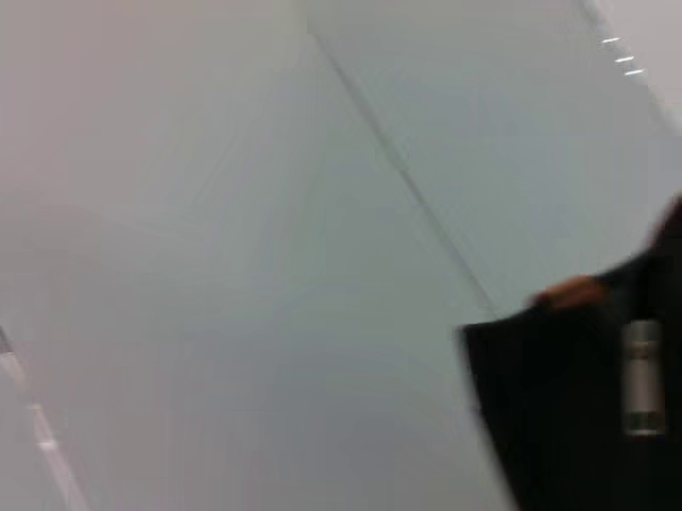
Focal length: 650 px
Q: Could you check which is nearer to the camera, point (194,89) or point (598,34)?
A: It looks like point (194,89) is nearer.
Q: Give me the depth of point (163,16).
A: Somewhere near 0.621m.
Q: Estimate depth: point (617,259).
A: That's 0.705m.
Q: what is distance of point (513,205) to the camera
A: Approximately 0.684m.
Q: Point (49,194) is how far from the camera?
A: That's 0.521m.
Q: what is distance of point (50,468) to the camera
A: Around 0.452m.
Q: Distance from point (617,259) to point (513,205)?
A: roughly 0.131m
